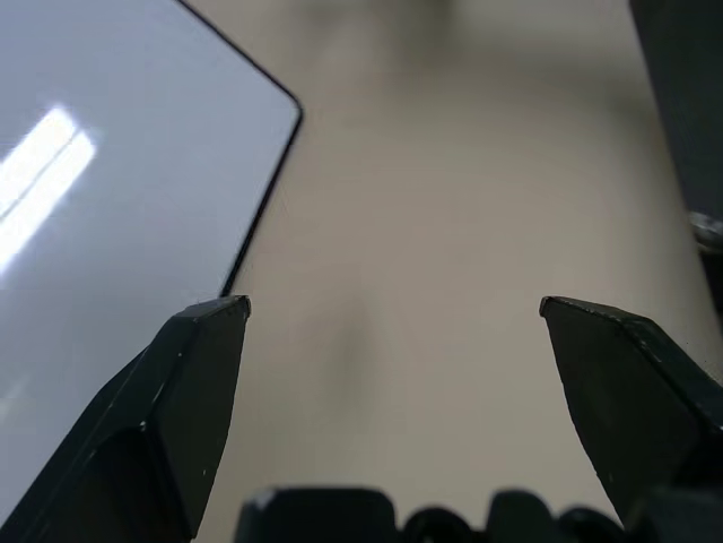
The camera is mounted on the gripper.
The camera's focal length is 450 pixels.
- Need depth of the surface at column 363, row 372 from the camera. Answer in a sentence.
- Seen from the camera, the surface at column 363, row 372 lies at a depth of 0.195 meters.
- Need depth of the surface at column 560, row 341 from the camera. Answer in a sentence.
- Seen from the camera, the surface at column 560, row 341 lies at a depth of 0.097 meters.
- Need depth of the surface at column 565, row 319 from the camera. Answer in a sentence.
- Seen from the camera, the surface at column 565, row 319 lies at a depth of 0.095 meters.
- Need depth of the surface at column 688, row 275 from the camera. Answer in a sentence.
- Seen from the camera, the surface at column 688, row 275 lies at a depth of 0.250 meters.
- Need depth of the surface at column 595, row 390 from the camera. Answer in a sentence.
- Seen from the camera, the surface at column 595, row 390 lies at a depth of 0.081 meters.
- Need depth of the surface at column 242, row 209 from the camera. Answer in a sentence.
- Seen from the camera, the surface at column 242, row 209 lies at a depth of 0.234 meters.
